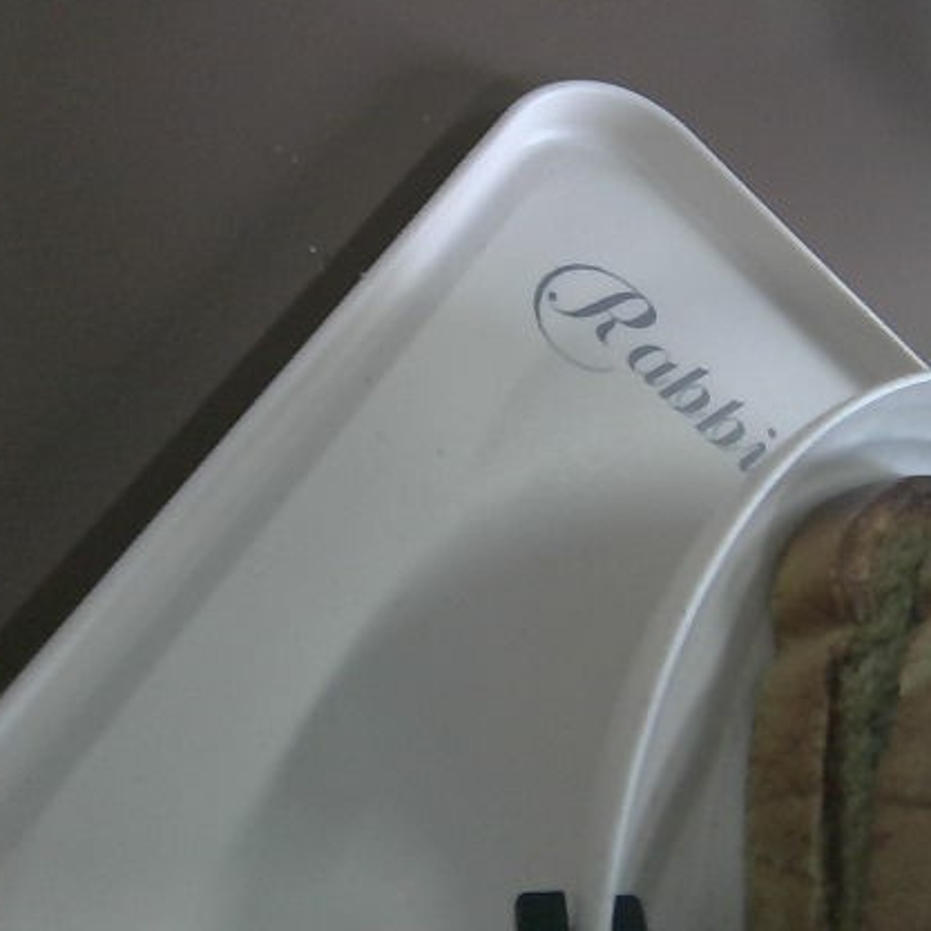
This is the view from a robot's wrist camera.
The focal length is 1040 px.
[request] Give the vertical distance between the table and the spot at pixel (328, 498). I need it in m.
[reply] 0.000 m.
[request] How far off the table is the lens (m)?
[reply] 0.179 m.
